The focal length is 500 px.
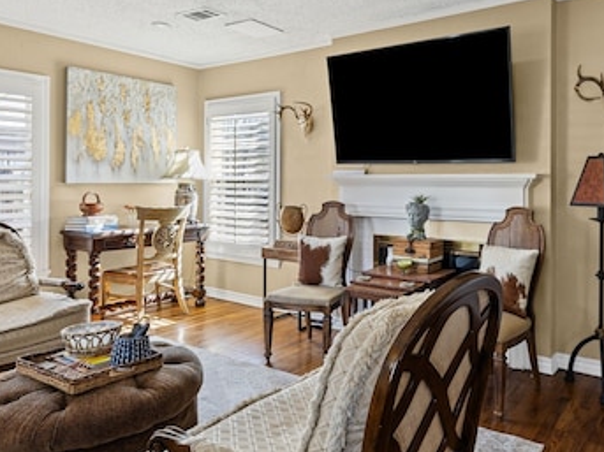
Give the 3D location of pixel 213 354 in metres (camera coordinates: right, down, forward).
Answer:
(-0.63, 0.97, 4.18)

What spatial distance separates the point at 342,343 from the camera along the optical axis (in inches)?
50.1

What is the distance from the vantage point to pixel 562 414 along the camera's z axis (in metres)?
2.79

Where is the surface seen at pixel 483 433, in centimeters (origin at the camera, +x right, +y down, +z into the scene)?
(99, 112, 266)

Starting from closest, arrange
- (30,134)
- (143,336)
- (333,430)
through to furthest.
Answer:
(333,430) → (143,336) → (30,134)

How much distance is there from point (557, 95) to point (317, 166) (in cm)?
240

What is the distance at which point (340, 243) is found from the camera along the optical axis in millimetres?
4142

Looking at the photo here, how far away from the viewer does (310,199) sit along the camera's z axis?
5.05 meters

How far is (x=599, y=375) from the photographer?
323 centimetres

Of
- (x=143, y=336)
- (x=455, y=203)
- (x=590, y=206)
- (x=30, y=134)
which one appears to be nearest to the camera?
(x=143, y=336)

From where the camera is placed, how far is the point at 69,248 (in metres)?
5.10

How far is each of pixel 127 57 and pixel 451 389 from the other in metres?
5.16

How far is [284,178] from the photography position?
208 inches

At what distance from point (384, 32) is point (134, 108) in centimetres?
280

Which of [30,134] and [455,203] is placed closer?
[455,203]

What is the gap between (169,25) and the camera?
15.0ft

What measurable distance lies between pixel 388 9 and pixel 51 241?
12.1 ft

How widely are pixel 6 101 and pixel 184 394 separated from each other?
11.8 feet

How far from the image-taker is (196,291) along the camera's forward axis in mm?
5773

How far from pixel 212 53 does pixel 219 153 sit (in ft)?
3.62

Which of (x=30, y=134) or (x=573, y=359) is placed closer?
(x=573, y=359)

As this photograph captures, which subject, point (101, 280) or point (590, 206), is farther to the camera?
point (101, 280)

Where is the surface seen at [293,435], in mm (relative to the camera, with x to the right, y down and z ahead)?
(-9, 619, 1588)
